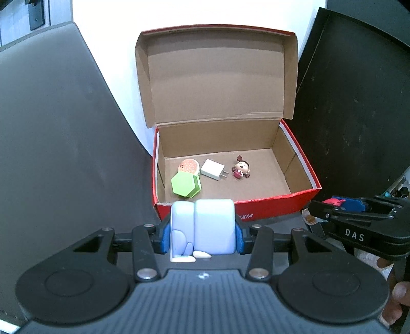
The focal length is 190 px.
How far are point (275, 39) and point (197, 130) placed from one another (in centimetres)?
28.0

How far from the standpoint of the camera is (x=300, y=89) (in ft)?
1.29

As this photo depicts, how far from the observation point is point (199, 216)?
0.400 ft

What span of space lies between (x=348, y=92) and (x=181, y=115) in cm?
35.6

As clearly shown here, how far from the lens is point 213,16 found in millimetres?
274

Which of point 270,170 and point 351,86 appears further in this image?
point 270,170

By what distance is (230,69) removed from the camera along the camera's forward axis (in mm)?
351

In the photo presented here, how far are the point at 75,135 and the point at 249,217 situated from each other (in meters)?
0.33

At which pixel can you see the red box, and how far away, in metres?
[279,203], 0.319 metres

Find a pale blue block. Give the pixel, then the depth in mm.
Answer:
[203, 229], 120 mm

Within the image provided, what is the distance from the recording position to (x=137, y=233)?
3.60 inches

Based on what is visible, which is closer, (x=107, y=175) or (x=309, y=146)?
(x=107, y=175)

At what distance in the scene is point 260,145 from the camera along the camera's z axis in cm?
48.9

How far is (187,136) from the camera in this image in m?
0.44

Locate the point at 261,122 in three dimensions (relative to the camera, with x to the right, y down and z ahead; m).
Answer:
(0.137, -0.124, 0.425)

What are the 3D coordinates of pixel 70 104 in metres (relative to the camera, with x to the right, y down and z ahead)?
(-0.175, -0.092, 0.194)

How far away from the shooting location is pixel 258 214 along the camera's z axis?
1.152 feet

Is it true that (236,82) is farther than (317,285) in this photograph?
Yes

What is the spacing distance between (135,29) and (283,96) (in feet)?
1.17
